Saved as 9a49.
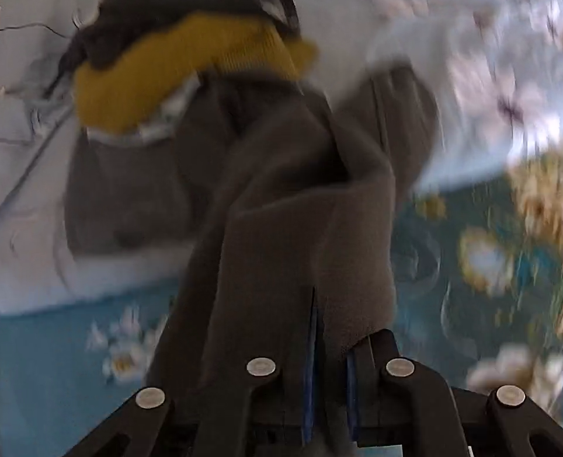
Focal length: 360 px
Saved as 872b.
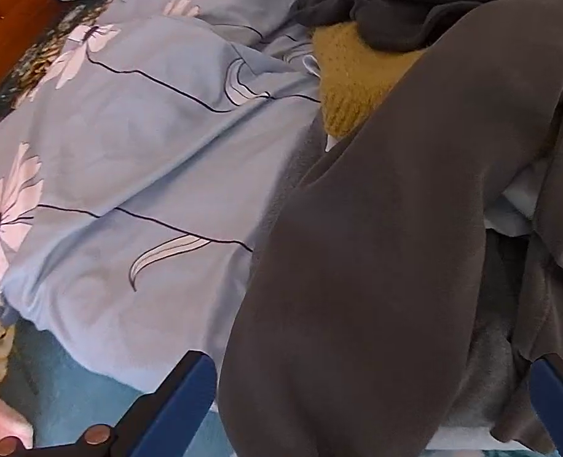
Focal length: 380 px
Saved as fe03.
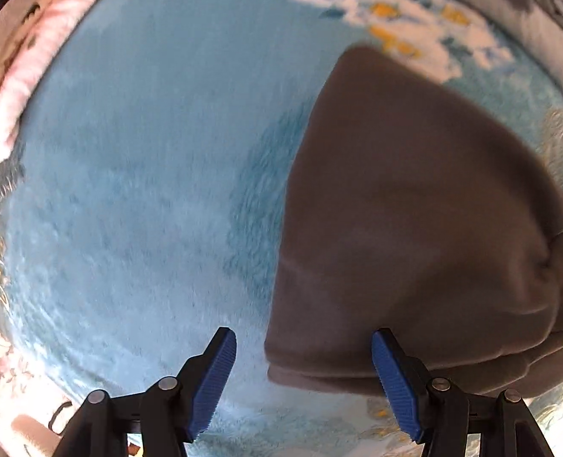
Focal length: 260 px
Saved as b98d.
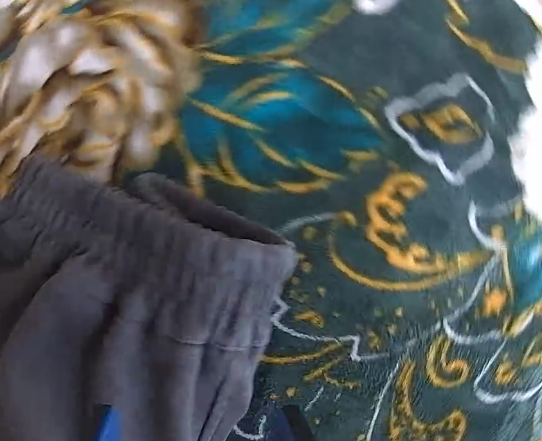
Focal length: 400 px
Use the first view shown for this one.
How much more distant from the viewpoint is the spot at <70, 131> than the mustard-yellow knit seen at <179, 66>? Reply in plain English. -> Around 6.9cm deeper.
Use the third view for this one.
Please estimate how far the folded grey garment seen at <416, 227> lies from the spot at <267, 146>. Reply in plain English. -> approx 9.8cm
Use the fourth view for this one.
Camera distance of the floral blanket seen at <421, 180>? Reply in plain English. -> Roughly 17.5cm.
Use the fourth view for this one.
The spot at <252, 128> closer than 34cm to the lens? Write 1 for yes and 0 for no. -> 1
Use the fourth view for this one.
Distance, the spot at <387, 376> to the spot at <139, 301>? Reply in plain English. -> They're about 12.1cm apart.
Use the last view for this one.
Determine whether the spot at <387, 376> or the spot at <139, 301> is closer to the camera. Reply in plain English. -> The spot at <139, 301> is closest.
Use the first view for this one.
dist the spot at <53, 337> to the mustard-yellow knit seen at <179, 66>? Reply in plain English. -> Estimated: 35.4cm.
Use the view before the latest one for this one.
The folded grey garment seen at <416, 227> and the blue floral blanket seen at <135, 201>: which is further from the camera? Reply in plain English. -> That would be the blue floral blanket.
